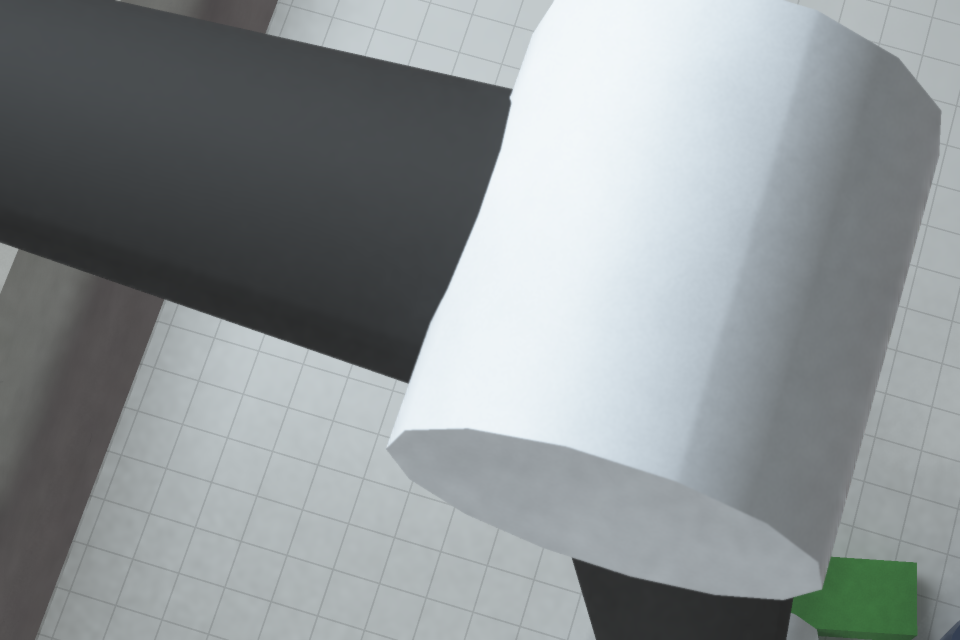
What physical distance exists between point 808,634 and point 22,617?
0.522 metres

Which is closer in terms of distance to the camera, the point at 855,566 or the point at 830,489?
the point at 830,489

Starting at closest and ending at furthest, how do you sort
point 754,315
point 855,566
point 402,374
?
point 754,315 < point 402,374 < point 855,566

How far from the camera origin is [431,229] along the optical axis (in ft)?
1.307

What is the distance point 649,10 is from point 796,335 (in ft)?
0.240

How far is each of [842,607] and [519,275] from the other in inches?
27.82

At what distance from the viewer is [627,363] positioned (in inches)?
13.87

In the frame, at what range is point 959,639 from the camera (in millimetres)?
1003

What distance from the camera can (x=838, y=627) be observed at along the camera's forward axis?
3.361 feet

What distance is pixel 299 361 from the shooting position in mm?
1095

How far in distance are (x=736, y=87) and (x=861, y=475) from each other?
736 mm

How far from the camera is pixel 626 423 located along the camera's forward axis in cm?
34.9

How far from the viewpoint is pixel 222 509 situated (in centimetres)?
106.7

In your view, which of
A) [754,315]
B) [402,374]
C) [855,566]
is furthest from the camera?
[855,566]

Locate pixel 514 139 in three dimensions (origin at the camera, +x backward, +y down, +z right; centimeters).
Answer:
(-39.2, -3.7, 0.7)

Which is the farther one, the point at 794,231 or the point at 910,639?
the point at 910,639

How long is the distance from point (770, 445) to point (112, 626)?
751 millimetres

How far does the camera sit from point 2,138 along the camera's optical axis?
47.6 cm

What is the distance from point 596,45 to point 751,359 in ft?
0.243

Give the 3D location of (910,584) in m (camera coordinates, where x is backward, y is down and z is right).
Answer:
(-1.032, 0.144, 0.235)

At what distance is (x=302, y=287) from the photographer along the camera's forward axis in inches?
16.69

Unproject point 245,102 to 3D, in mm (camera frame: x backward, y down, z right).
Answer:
(-437, -50, -54)

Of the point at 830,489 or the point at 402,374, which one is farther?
the point at 402,374
